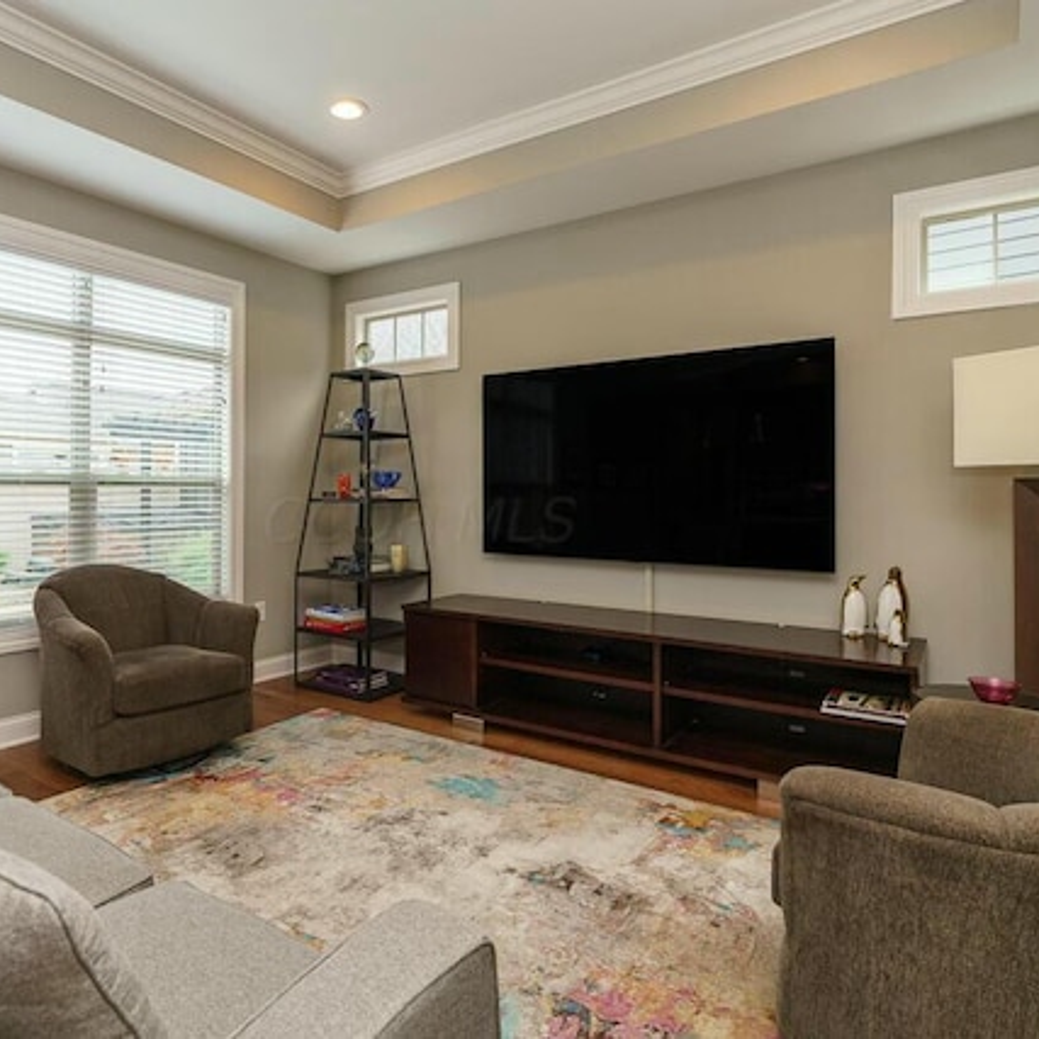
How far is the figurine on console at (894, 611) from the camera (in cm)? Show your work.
Edges: (895, 565), (890, 645)
Actual size ≈ 32.2 cm
Size in pixels = sqrt((895 - 890)^2 + (645 - 565)^2) = 80 px
Focal length ≈ 770 px
Distance = focal length * actual size / size in pixels = 770 * 32.2 / 80 = 309.9 cm
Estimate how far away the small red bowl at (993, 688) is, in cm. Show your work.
Edges: (969, 685), (1020, 692)
Actual size ≈ 15.6 cm
Size in pixels = sqrt((1020 - 969)^2 + (692 - 685)^2) = 51 px
Distance = focal length * actual size / size in pixels = 770 * 15.6 / 51 = 235.5 cm
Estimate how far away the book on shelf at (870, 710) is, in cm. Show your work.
Edges: (821, 700), (909, 713)
Actual size ≈ 32.2 cm
Size in pixels = sqrt((909 - 821)^2 + (713 - 700)^2) = 89 px
Distance = focal length * actual size / size in pixels = 770 * 32.2 / 89 = 278.6 cm
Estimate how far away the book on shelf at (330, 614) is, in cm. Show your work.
Edges: (303, 610), (364, 617)
Actual size ≈ 36.5 cm
Size in pixels = sqrt((364 - 303)^2 + (617 - 610)^2) = 61 px
Distance = focal length * actual size / size in pixels = 770 * 36.5 / 61 = 460.7 cm
